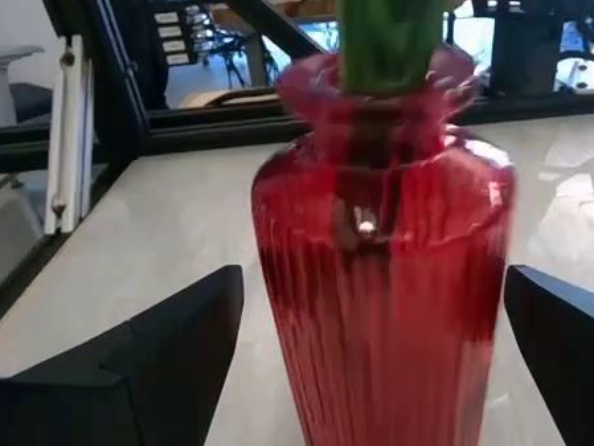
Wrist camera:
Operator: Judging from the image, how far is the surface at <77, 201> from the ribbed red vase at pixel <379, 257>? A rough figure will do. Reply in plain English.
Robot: Measured point to point, the surface at <77, 201> and the ribbed red vase at pixel <379, 257> are 30 centimeters apart.
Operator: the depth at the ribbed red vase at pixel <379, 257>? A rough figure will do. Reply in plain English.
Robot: Along the camera's viewing axis, the ribbed red vase at pixel <379, 257> is 7 centimeters out.
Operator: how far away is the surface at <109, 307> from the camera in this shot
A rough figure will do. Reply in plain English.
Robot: The estimated depth of the surface at <109, 307> from the camera is 23 centimeters.
